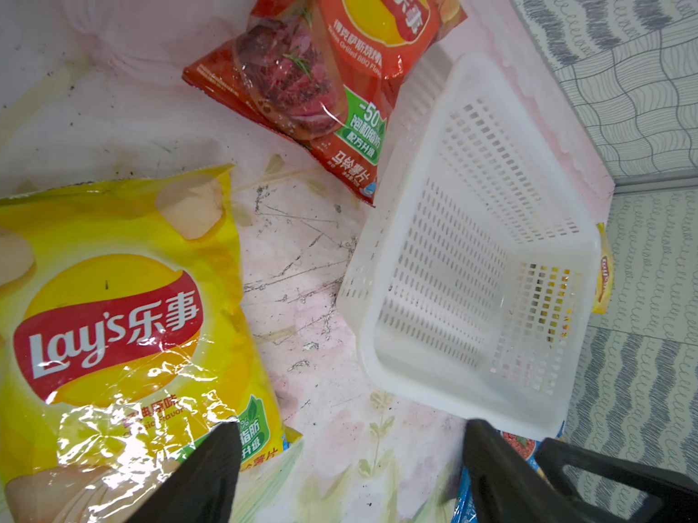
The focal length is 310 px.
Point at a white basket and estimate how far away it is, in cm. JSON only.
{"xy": [468, 287], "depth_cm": 42.2}
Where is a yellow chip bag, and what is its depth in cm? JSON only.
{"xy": [83, 285], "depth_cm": 15.3}
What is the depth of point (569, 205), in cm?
37.0
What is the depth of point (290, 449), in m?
0.292
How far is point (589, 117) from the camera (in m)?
0.622
